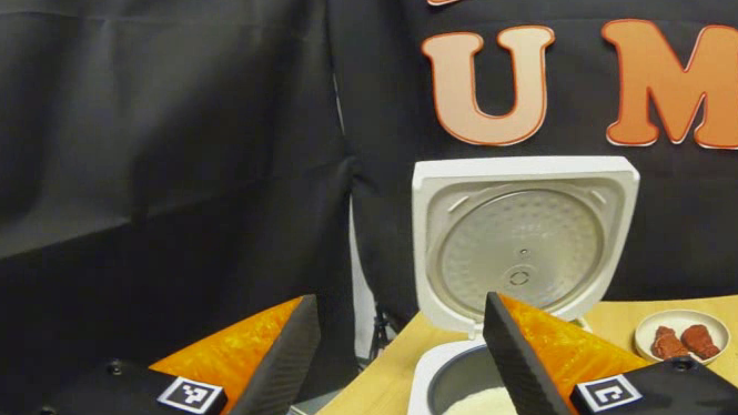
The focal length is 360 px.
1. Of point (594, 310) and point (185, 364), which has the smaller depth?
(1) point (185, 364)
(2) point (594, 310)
1
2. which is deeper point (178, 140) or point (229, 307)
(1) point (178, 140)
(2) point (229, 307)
2
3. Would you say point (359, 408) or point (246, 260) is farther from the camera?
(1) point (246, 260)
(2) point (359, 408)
1
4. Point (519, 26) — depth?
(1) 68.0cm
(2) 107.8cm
1
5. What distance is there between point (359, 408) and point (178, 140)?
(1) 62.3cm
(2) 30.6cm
1
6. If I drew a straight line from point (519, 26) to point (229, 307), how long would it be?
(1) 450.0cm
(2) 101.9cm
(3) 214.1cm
2
